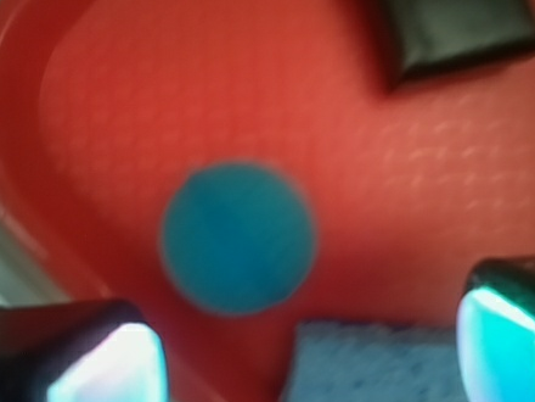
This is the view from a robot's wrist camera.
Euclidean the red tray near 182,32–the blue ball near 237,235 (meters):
0.07
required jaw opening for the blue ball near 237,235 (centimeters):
5
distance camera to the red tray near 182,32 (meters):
0.13
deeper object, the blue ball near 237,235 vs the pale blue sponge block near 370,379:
blue ball
